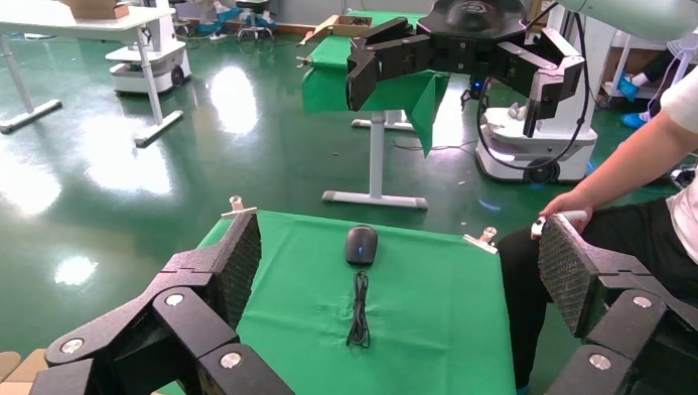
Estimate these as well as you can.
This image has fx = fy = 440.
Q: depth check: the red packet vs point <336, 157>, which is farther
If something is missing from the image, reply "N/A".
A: N/A
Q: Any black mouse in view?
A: Yes.
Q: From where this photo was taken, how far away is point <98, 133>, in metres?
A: 2.81 m.
